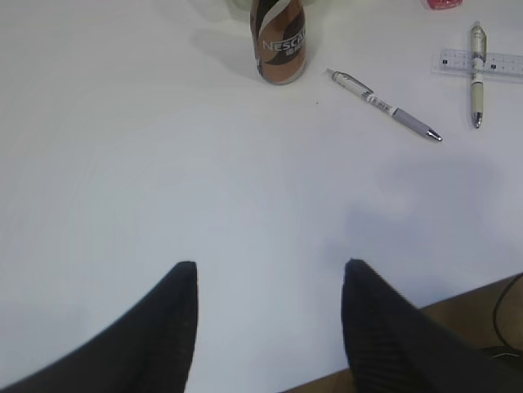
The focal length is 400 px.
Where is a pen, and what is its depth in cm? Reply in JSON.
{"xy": [384, 106], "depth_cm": 42.9}
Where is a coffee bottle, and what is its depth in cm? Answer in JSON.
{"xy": [278, 42], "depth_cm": 40.5}
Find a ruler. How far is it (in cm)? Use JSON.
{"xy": [503, 65], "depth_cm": 43.9}
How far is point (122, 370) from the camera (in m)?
0.067
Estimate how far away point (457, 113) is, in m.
0.422
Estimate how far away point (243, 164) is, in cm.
42.3
